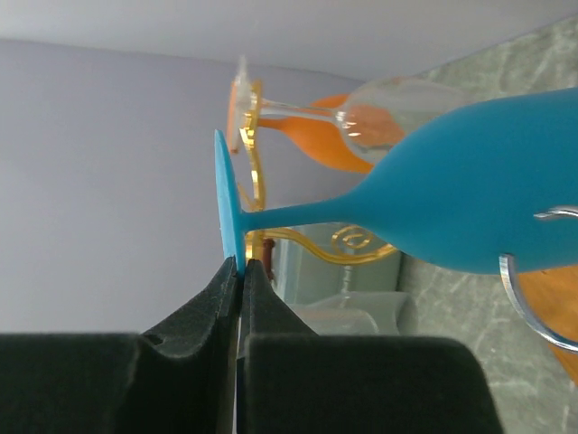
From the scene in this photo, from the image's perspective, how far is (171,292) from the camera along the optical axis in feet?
2.803

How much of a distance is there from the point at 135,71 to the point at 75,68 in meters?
0.117

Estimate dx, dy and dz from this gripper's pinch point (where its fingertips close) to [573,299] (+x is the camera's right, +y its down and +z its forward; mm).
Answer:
(281, 59, 233)

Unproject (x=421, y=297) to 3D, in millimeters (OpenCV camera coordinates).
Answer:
(215, 132, 658)

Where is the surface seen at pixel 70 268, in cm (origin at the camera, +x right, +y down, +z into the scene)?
(-47.6, 11.1, 81.7)

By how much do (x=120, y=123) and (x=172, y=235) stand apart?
0.255m

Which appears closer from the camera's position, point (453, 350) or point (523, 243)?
point (453, 350)

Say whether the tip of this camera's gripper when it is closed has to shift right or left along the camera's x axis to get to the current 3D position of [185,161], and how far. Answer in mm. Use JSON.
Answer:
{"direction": "left", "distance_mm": 201}

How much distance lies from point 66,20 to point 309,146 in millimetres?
492

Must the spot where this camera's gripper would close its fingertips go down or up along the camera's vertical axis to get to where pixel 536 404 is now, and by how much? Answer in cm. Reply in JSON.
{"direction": "down", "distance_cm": 18.2}

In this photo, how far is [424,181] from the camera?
13.1cm

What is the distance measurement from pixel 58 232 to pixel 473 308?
0.787 m

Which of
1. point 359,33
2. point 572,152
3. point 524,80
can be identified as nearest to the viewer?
point 572,152

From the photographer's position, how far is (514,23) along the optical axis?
0.465 metres

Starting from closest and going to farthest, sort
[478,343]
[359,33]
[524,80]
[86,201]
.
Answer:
1. [524,80]
2. [478,343]
3. [359,33]
4. [86,201]

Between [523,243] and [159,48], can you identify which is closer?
[523,243]

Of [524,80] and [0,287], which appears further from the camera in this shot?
[0,287]

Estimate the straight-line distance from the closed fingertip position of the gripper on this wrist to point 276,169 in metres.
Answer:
0.712

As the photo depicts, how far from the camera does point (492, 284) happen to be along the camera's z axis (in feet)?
1.665

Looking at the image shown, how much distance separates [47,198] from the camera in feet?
2.564

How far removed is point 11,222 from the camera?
78.2 cm

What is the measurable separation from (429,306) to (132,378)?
658 mm

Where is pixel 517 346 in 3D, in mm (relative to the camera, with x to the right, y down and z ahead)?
(259, 148, 465)

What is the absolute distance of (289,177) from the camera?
0.858 metres

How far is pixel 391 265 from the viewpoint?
0.705m

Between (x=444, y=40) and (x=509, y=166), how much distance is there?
0.497 metres

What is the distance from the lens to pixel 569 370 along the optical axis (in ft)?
1.251
